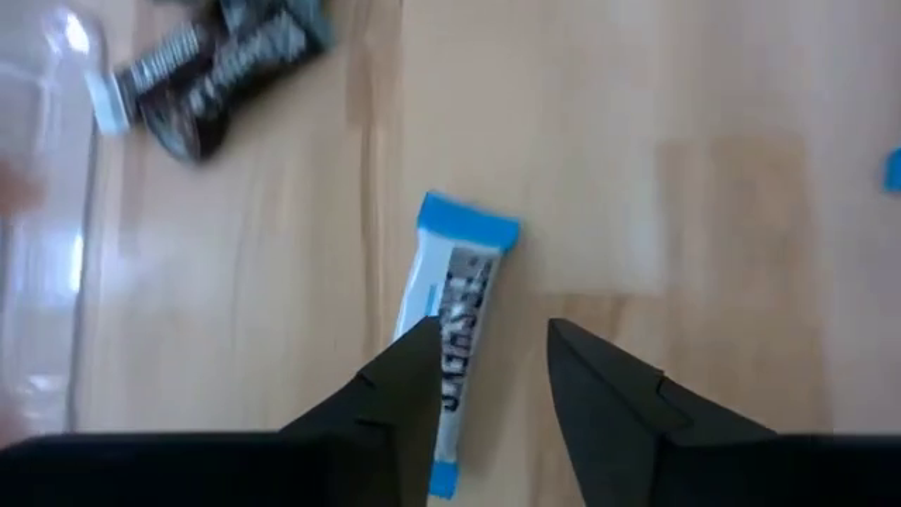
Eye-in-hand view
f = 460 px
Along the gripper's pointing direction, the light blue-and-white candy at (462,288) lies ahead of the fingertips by 4.0 centimeters.
